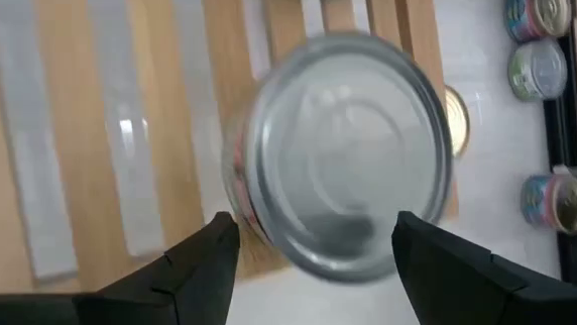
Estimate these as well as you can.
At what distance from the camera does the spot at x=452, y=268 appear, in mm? It's about 73 mm away.
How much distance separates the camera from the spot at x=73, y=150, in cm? Its depth is about 10.4 cm.
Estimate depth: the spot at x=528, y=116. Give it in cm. Its depth is about 50.5 cm.
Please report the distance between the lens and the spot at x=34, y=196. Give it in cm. About 23.4 cm.
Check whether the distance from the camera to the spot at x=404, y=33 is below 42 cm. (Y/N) Y
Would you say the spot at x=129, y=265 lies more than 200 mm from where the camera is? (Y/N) N
